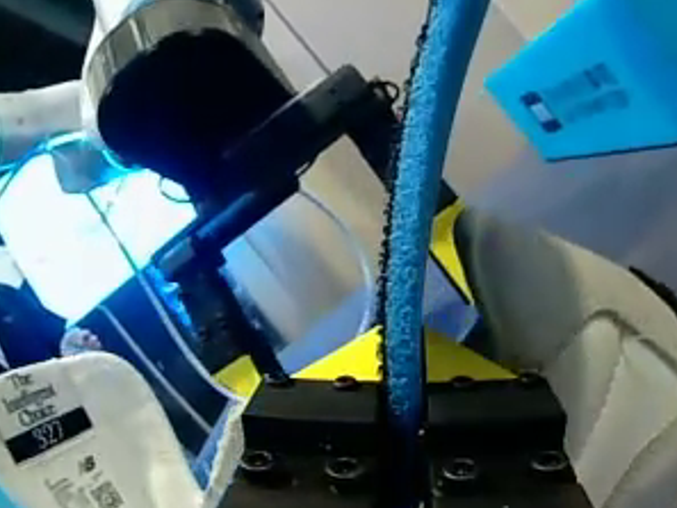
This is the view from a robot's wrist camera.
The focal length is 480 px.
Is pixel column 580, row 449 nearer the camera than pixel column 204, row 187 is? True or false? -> true
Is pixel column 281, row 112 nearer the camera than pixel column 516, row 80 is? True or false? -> true
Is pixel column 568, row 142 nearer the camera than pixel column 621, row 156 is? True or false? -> false
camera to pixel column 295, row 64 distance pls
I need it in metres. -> 1.836 m
